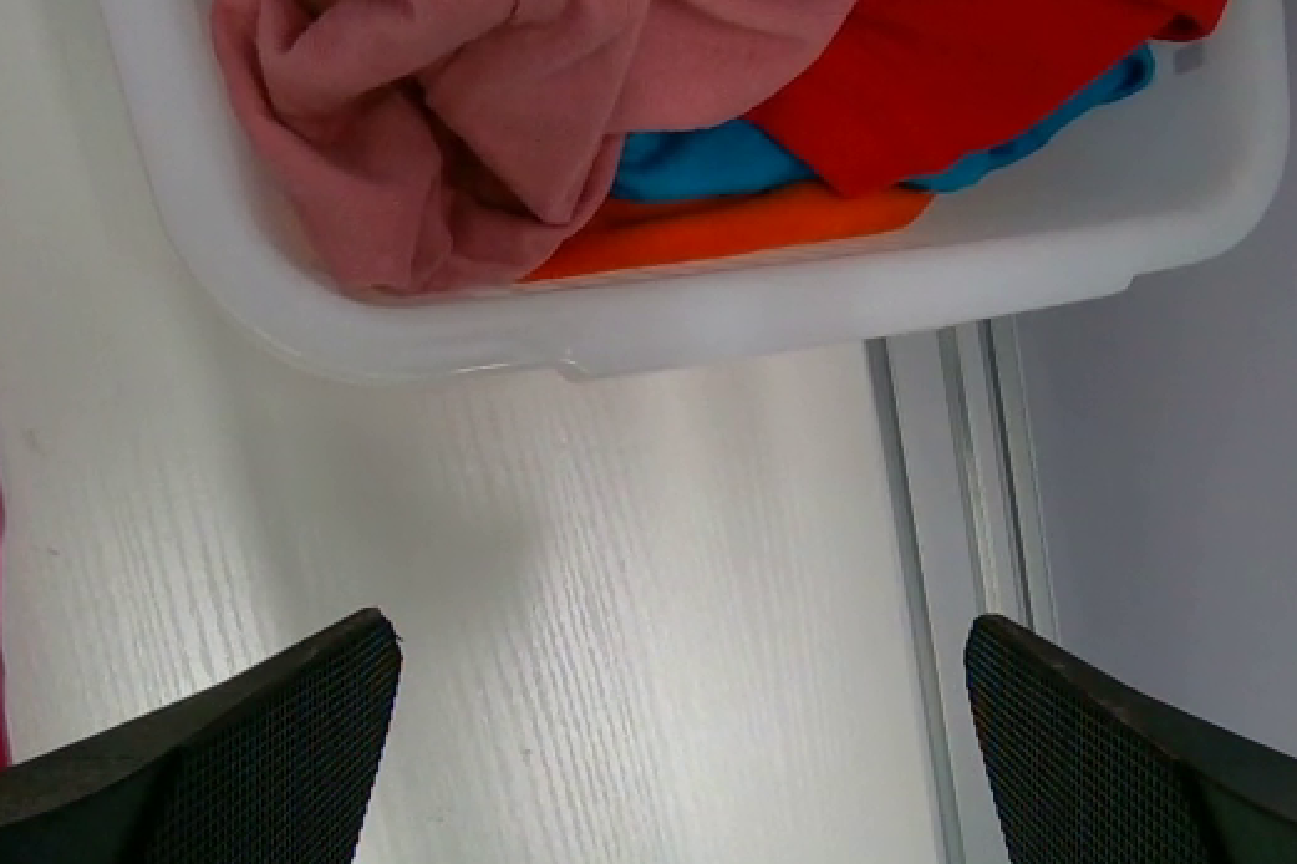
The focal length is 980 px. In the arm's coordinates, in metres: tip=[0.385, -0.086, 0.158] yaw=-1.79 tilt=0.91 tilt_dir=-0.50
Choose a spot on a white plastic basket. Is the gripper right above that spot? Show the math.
White plastic basket: at (1163, 180)
Going straight down, the gripper lands at: (520, 572)
Error right in the picture ≈ 0.154 m
Error up in the picture ≈ 0.106 m
Picture right, in the arm's axes = (cos(yaw), sin(yaw)) = (cos(-1.79), sin(-1.79)) = (-0.217, -0.976)
Picture up, in the arm's axes = (-sin(yaw), cos(yaw)) = (0.976, -0.217)
Move = error right × picture right + error up × picture up = 0.154 × (-0.217, -0.976) + 0.106 × (0.976, -0.217) = (0.070, -0.173) m
Goal = tip + move = (0.385, -0.086) + (0.070, -0.173) = (0.455, -0.259) m
Length of the move = √(0.070² + (-0.173)²) = 0.187 m
Lined up (within 0.02 m)? 0.187 ≥ 0.02, so no
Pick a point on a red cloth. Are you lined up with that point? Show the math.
Red cloth: at (964, 46)
Going straight down, the gripper lands at: (520, 572)
Error right in the picture ≈ 0.082 m
Error up in the picture ≈ 0.123 m
Picture right, in the arm's axes = (cos(yaw), sin(yaw)) = (cos(-1.79), sin(-1.79)) = (-0.217, -0.976)
Picture up, in the arm's axes = (-sin(yaw), cos(yaw)) = (0.976, -0.217)
Move = error right × picture right + error up × picture up = 0.082 × (-0.217, -0.976) + 0.123 × (0.976, -0.217) = (0.102, -0.107) m
Goal = tip + move = (0.385, -0.086) + (0.102, -0.107) = (0.487, -0.193) m
Length of the move = √(0.102² + (-0.107)²) = 0.148 m
Lined up (within 0.02 m)? 0.148 ≥ 0.02, so no
